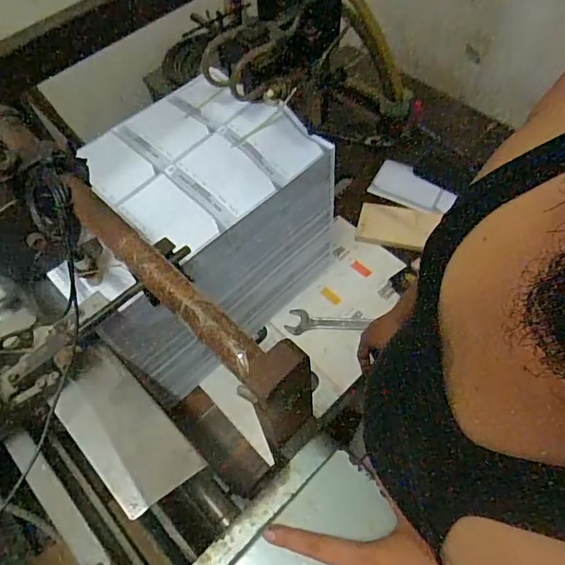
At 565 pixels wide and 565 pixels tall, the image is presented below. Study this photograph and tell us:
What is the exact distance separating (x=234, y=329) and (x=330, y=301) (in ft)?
1.90

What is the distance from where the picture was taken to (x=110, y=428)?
53.1 cm

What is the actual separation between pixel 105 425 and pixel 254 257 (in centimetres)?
34.2

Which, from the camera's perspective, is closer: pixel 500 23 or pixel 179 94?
pixel 179 94

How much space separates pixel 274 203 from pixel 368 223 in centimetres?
35.3

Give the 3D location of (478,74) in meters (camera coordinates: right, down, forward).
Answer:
(0.570, -0.606, 1.388)

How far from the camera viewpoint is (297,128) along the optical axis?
0.74m

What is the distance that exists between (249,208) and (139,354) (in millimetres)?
269

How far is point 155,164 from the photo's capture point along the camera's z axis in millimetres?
721

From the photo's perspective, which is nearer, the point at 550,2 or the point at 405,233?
the point at 405,233

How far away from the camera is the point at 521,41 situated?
4.312 ft

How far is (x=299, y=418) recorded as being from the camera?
0.49m

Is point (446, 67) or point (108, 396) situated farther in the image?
point (446, 67)

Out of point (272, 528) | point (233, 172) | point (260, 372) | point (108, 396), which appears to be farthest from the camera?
point (233, 172)

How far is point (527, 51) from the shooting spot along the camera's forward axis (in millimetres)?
1342

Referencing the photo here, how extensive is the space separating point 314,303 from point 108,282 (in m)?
0.44

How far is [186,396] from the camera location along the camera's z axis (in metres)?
0.85

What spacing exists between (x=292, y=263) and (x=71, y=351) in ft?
1.45

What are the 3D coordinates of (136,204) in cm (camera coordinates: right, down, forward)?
(-21.0, -11.3, 68.6)

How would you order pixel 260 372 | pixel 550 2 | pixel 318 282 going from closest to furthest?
1. pixel 260 372
2. pixel 318 282
3. pixel 550 2

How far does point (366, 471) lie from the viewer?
1.509ft

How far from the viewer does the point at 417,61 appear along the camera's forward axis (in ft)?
4.31

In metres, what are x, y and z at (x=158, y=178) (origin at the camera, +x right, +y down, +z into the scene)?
(-0.184, -0.154, 0.708)
